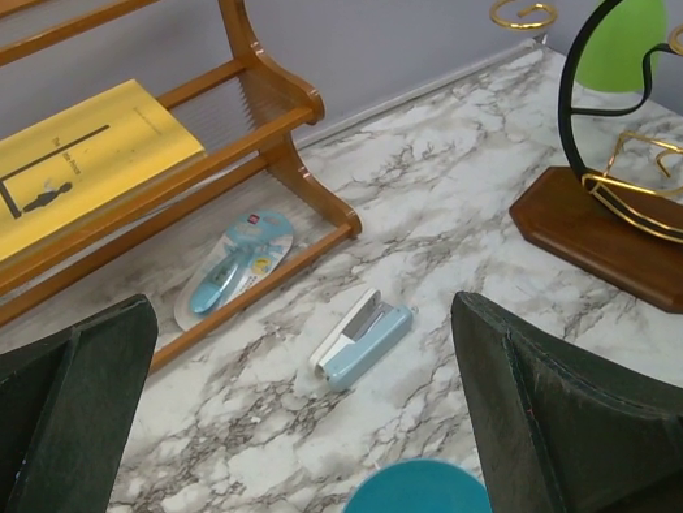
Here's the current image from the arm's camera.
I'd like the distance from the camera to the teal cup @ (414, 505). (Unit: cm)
Approx. 27.2 cm.
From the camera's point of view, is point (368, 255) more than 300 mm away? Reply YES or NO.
YES.
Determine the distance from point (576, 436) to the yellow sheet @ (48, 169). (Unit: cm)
Approx. 47.1 cm.
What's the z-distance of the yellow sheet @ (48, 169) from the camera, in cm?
Approx. 43.4 cm.
